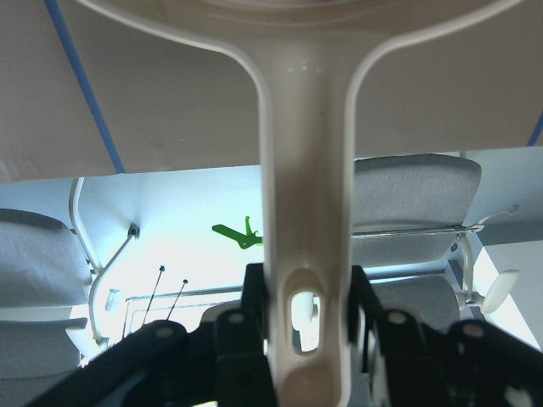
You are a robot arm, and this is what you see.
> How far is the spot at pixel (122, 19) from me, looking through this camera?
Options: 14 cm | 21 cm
14 cm
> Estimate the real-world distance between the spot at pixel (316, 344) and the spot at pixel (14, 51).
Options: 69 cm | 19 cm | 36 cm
36 cm
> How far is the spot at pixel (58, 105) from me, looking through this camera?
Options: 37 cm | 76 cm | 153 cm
37 cm
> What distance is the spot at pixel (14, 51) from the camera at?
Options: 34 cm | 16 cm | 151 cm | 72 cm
34 cm
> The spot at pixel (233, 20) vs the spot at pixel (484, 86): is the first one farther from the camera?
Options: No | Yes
No
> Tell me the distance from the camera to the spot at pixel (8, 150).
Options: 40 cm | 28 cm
40 cm
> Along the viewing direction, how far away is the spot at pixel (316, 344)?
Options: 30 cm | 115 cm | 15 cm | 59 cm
15 cm
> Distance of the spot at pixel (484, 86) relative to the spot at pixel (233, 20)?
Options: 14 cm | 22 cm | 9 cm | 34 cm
34 cm
